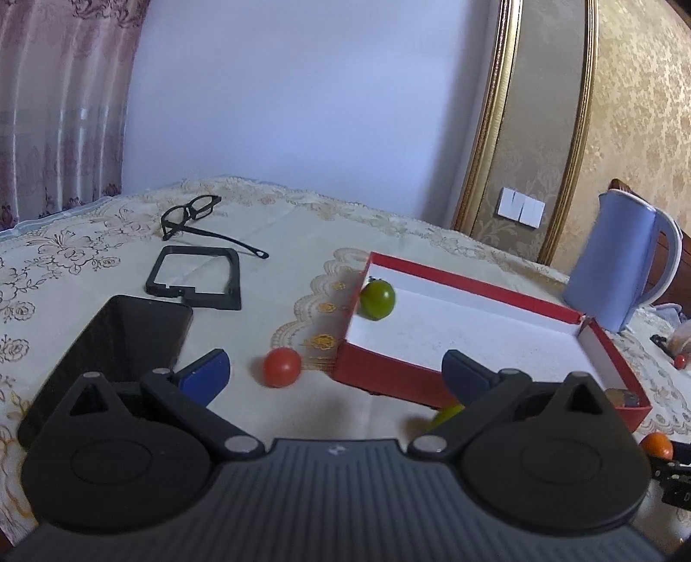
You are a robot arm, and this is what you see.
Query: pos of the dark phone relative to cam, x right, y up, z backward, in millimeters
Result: (-143, -45, -192)
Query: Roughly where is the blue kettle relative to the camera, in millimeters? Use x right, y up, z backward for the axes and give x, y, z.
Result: (457, -2, -390)
